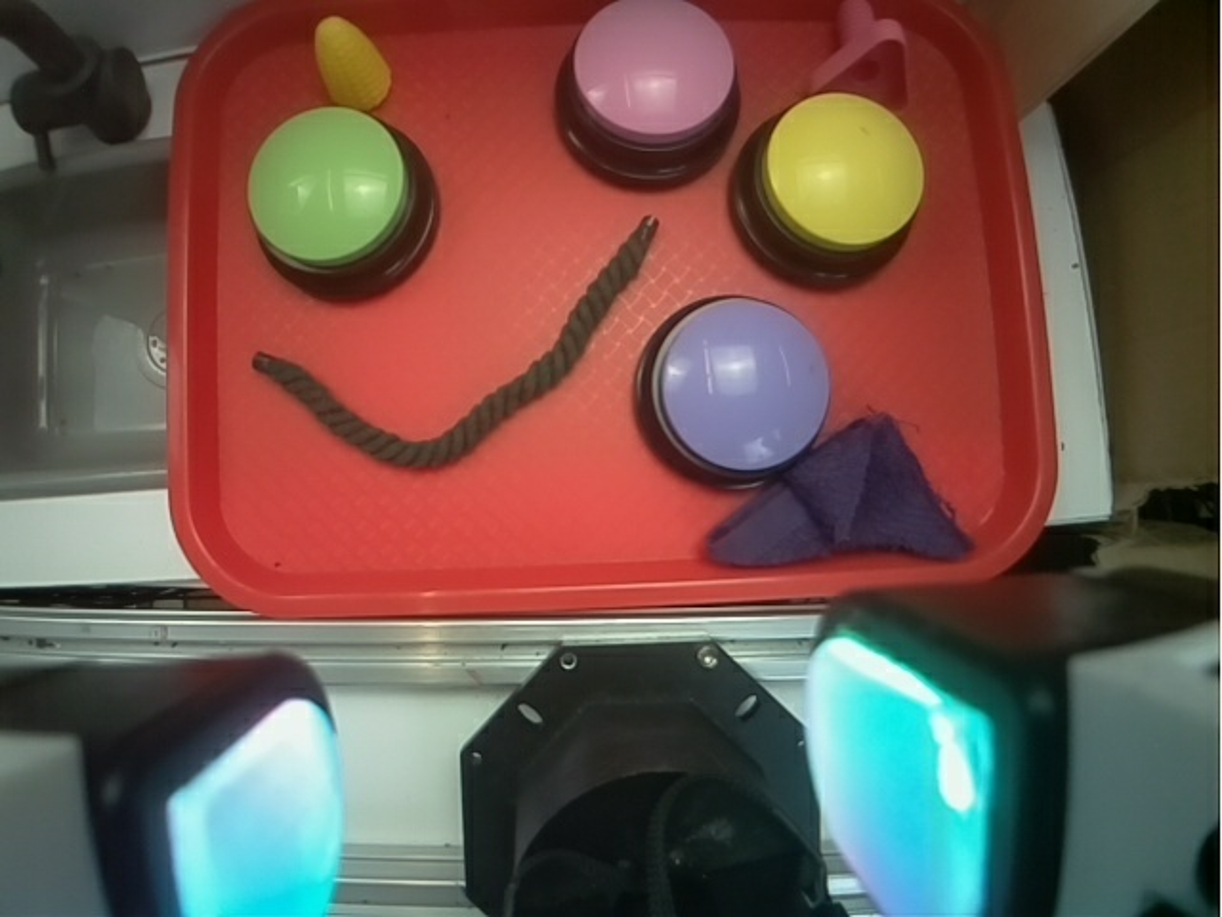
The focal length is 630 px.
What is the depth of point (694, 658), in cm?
27.1
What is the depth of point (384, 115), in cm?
30.4
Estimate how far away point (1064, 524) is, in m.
0.307
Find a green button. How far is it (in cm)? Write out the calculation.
Position in the image: (329, 172)
Edge pixels: (252, 217), (401, 157)
Span in the image = √((401 − 252)² + (217 − 157)²) = 161 px
Real span ≈ 7.1 cm
Distance = focal length × real span ÷ span in the image = 630 × 7.1 ÷ 161 = 27.8 cm
